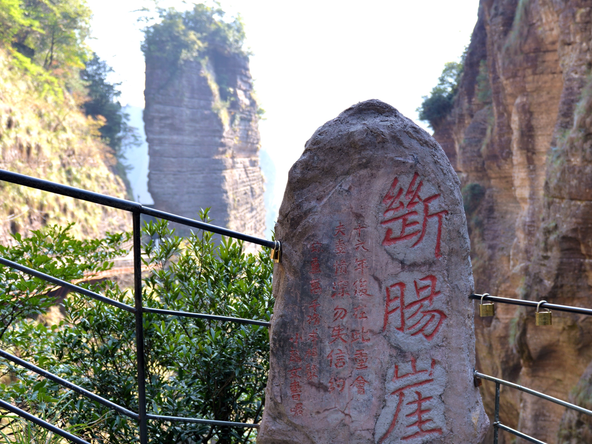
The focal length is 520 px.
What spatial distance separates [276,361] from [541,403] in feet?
29.0

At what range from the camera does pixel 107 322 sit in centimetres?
341

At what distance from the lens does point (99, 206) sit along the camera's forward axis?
22.4m

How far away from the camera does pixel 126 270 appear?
58.9ft

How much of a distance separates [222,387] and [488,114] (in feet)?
46.2

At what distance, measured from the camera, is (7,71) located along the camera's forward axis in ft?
58.6

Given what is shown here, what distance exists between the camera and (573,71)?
919 cm

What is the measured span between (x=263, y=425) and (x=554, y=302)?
26.4 ft

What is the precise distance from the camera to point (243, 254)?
3.79m

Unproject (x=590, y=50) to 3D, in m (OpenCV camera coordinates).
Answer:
(5.25, -3.07, 8.86)

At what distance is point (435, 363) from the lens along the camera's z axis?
2352 millimetres

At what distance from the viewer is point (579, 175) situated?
25.5 ft

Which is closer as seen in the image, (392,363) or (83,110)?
(392,363)

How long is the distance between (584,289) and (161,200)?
26900 millimetres

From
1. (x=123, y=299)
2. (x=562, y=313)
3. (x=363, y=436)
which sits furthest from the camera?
(x=562, y=313)

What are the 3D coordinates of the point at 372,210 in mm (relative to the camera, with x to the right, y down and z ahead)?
(360, -51, 2413)

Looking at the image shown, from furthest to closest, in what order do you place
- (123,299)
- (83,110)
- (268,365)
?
(83,110), (123,299), (268,365)

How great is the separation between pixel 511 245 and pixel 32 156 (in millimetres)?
14659

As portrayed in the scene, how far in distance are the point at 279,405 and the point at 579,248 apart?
7450 millimetres

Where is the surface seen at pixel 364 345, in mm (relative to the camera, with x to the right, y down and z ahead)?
(314, 565, 2360)

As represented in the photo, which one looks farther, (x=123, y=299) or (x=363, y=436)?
(x=123, y=299)

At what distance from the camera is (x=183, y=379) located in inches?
126

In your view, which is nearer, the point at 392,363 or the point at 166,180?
the point at 392,363
